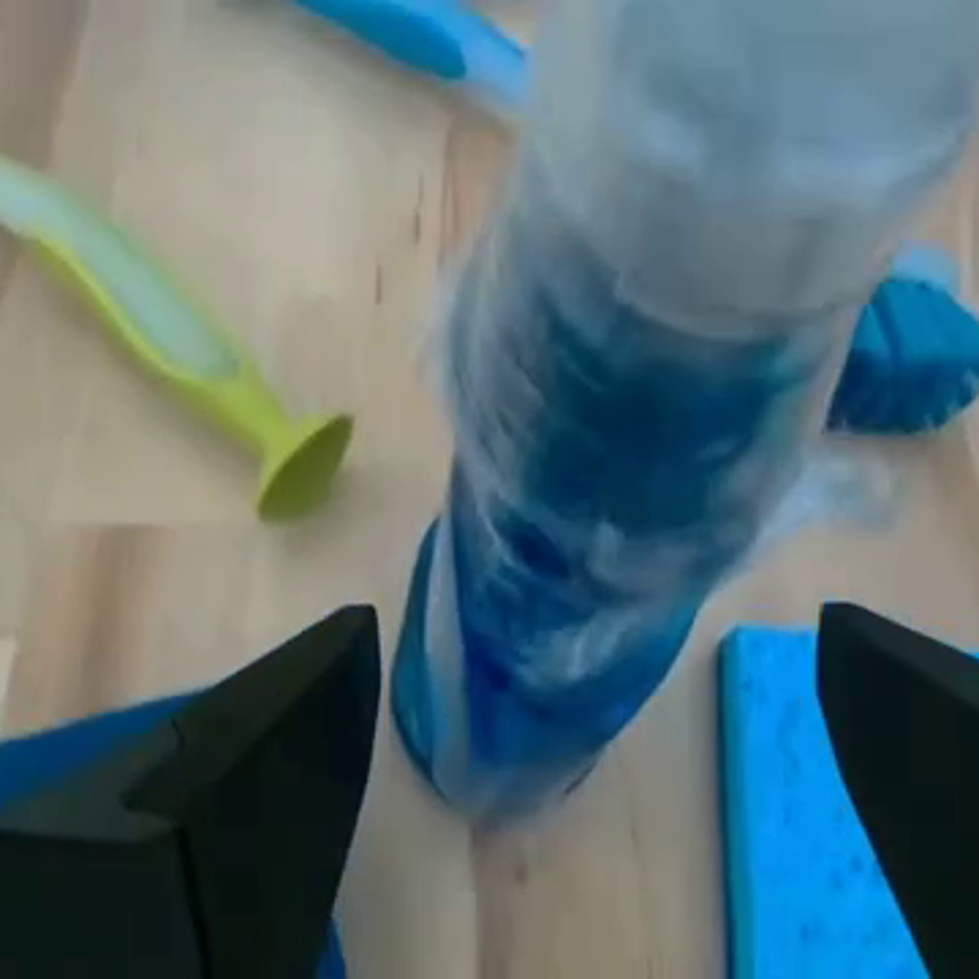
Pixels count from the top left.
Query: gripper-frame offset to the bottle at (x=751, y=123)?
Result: Right by 0.4 centimetres, up by 5.9 centimetres and back by 3.7 centimetres
